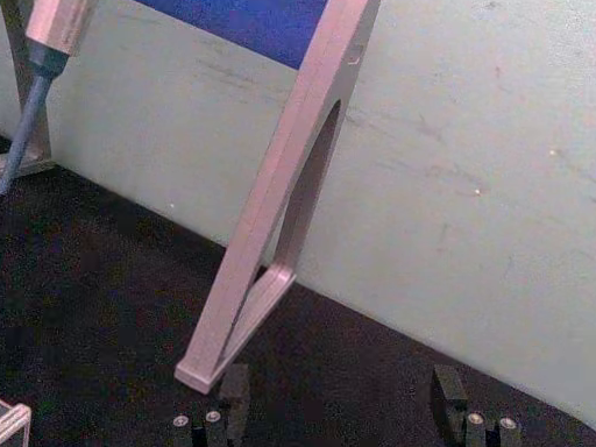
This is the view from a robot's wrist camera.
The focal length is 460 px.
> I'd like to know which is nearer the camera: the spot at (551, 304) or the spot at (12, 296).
the spot at (12, 296)
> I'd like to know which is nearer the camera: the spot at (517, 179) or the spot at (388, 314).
the spot at (517, 179)
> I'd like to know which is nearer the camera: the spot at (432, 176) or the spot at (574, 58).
the spot at (574, 58)
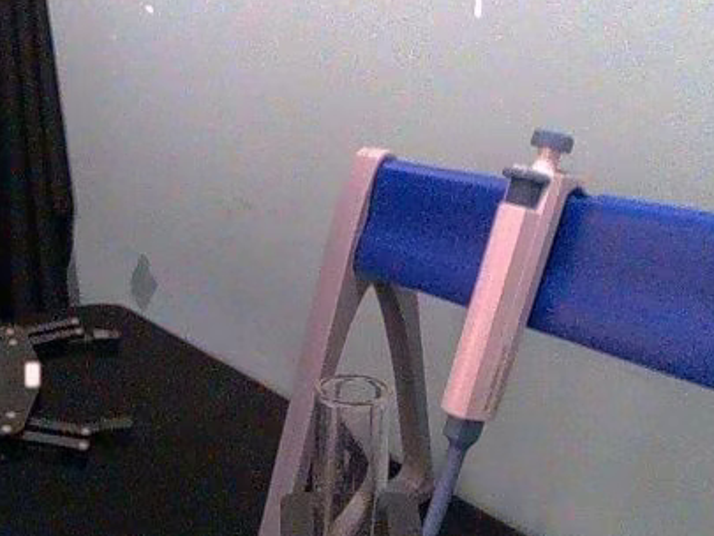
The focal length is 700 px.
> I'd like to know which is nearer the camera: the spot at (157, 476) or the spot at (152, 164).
the spot at (157, 476)
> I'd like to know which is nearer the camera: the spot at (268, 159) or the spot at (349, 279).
the spot at (349, 279)
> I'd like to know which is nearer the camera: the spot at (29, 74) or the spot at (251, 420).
the spot at (251, 420)
